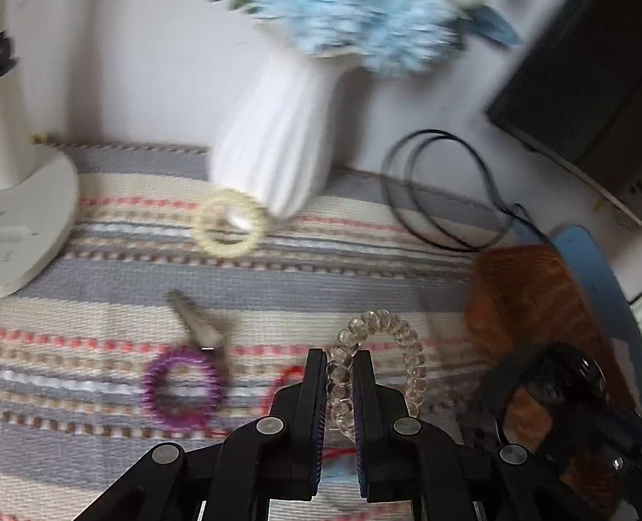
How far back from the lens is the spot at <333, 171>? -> From the look of it, the spot at <333, 171> is 36.7 centimetres from the camera.
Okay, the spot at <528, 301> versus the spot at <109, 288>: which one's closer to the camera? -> In the depth comparison of the spot at <528, 301> and the spot at <109, 288>, the closer one is the spot at <109, 288>.
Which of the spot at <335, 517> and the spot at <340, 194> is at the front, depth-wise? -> From the camera's viewpoint, the closer of the spot at <335, 517> and the spot at <340, 194> is the spot at <335, 517>.
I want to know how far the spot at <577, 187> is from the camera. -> Looking through the camera, the spot at <577, 187> is about 46.1 centimetres away.
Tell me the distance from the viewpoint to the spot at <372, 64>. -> The spot at <372, 64> is at a depth of 15.8 centimetres.
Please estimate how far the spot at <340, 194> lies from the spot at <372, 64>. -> The distance separating the spot at <340, 194> and the spot at <372, 64> is roughly 19.5 centimetres.
